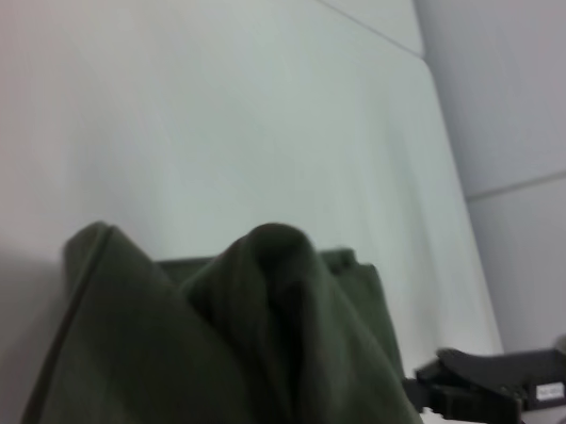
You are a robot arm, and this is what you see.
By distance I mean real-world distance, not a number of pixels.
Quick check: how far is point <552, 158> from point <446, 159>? Close to 13.1 centimeters.
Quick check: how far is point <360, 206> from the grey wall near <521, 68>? Close to 39.3 centimeters.
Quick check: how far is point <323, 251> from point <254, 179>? Close to 9.7 centimeters.
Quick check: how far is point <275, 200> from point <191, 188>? Close to 9.7 centimeters.
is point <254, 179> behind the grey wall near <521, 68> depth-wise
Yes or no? No
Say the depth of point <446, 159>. Roughly 88.3 centimeters.
